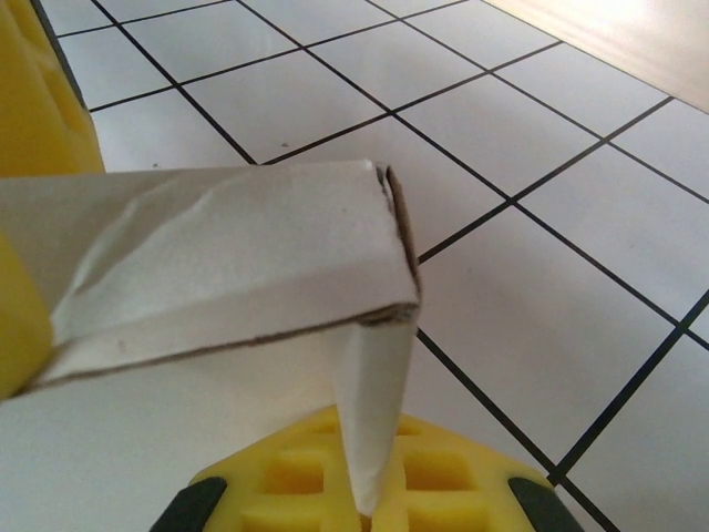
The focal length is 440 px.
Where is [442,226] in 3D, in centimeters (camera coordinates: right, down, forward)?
(4.5, -2.3, 22.5)

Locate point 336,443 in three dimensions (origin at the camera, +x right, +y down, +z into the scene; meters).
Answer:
(-0.003, 0.029, 0.074)

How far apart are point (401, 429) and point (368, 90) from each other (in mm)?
269

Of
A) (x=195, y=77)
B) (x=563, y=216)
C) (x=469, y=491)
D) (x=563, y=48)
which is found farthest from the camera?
(x=563, y=48)

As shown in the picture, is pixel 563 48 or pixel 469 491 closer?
pixel 469 491

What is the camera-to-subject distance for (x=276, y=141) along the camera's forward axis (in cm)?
25.7

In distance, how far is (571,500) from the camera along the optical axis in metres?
0.150

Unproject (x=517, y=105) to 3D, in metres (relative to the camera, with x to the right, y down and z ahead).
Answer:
(0.113, -0.114, 0.302)

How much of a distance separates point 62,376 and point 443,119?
283mm

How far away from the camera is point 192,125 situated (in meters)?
0.259

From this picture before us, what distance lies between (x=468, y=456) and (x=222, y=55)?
1.061 feet

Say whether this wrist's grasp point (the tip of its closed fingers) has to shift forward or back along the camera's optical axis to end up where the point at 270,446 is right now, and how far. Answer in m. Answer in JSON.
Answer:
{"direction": "back", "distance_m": 0.020}

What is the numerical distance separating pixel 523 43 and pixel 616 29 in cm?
6.7

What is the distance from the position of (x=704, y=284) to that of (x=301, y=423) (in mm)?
229

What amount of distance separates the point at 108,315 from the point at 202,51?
0.331 m

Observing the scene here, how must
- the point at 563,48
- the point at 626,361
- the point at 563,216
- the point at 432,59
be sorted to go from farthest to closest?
the point at 563,48
the point at 432,59
the point at 563,216
the point at 626,361

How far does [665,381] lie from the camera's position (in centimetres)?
18.1

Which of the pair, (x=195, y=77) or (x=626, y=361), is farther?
(x=195, y=77)

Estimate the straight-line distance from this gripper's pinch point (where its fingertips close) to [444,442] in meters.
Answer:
0.025

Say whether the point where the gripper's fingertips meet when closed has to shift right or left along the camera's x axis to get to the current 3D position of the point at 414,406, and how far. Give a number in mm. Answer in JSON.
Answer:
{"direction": "right", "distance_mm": 21}

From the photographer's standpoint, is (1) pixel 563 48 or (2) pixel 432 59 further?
(1) pixel 563 48

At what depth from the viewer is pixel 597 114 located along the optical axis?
0.302m

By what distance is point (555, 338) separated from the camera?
0.189 meters

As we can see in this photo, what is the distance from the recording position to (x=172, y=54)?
0.307 metres

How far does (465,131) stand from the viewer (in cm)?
27.8

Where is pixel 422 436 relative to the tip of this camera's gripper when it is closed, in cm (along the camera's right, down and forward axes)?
(1.0, -0.6, -1.8)

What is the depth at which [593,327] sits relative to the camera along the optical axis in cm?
19.4
